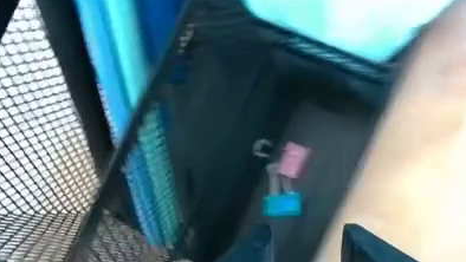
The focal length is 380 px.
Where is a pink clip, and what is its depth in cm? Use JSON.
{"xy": [293, 158], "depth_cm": 17.4}
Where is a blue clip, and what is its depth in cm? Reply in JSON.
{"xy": [284, 207], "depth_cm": 17.4}
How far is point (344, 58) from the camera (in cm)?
16.3
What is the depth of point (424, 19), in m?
0.16
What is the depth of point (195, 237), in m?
0.17
